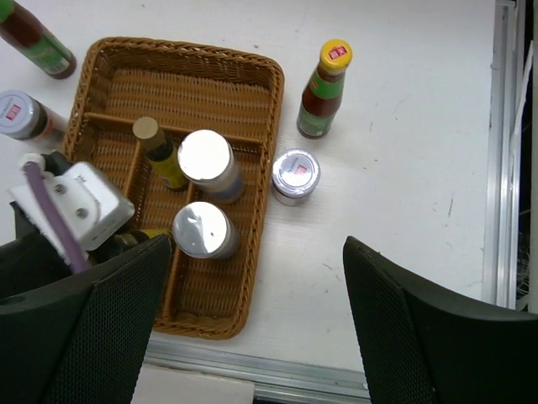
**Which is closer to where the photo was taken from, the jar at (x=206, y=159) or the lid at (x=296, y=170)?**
the jar

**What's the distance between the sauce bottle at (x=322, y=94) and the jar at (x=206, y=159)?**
6.2 inches

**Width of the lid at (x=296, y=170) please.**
2.3 inches

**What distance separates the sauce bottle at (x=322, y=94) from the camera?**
15.3 inches

